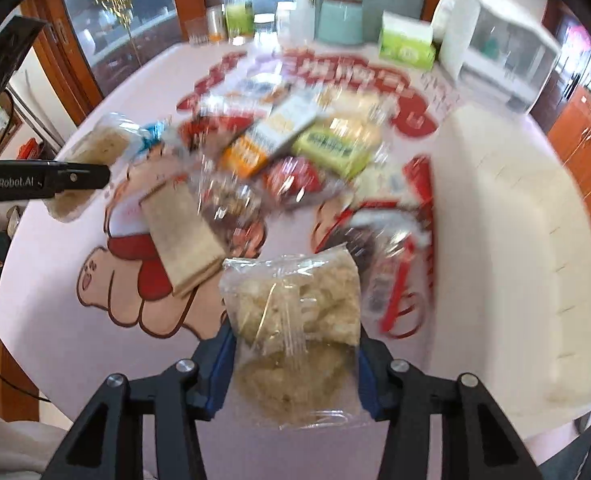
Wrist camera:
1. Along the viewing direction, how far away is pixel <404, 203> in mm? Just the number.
195
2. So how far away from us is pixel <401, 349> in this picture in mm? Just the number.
171
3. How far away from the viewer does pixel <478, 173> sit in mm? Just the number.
259
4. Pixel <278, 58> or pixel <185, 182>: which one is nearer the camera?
pixel <185, 182>
